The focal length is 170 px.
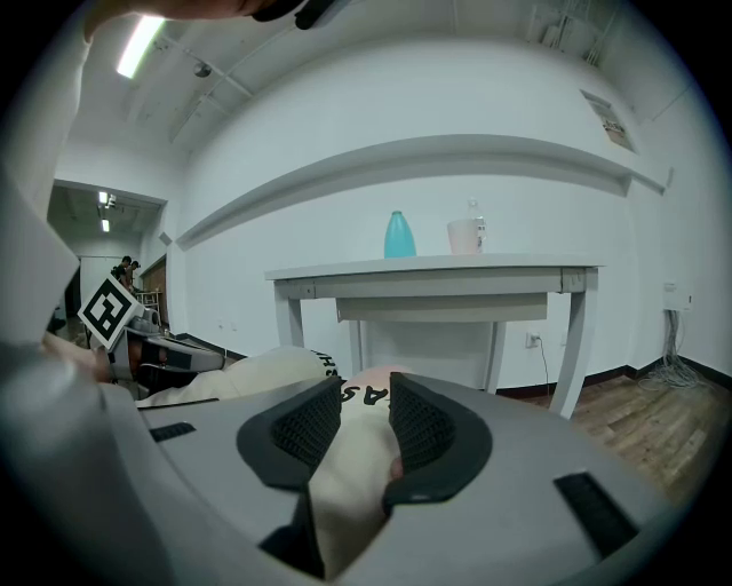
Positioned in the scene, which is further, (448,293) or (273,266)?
(273,266)

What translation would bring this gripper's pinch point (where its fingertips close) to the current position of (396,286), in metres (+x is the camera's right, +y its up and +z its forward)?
(0.073, 0.060, 0.239)

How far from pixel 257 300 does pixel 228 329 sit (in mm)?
644

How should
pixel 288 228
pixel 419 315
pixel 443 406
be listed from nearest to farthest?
pixel 443 406 → pixel 419 315 → pixel 288 228

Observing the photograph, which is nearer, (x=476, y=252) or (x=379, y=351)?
(x=476, y=252)

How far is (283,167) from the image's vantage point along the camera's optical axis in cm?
102.6

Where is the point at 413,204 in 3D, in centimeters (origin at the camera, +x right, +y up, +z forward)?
(28.5, 48.8, 91.1)

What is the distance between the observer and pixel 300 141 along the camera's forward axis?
976 millimetres

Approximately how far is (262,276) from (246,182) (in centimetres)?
82.8

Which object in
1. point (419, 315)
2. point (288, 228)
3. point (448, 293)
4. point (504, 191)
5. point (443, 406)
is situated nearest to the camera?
point (443, 406)

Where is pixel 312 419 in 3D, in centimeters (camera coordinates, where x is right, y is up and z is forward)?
(-2.7, -6.8, 7.7)

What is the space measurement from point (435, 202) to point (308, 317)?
108.0 cm

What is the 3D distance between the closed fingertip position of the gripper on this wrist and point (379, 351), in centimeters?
95.7

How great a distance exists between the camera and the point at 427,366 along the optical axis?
912 mm

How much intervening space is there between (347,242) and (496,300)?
0.89 meters

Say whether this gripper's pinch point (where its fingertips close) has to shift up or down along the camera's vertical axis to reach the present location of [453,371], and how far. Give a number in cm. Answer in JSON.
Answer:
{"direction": "down", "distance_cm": 40.4}

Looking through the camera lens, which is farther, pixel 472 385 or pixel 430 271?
pixel 472 385

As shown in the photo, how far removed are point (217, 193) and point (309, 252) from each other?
136.5 cm

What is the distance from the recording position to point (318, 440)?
0.08 metres

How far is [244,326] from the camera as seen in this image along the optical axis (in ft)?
4.70

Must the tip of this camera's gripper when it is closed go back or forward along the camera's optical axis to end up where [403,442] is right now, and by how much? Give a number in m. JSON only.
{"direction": "back", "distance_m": 0.024}

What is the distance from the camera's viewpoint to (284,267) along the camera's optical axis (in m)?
1.23

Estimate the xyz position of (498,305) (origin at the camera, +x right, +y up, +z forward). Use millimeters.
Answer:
(297, -33, 327)

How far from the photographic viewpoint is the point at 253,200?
1307mm

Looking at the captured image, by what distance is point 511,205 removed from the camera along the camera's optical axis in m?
0.73

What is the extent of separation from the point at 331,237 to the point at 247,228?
0.93m

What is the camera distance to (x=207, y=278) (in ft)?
5.46
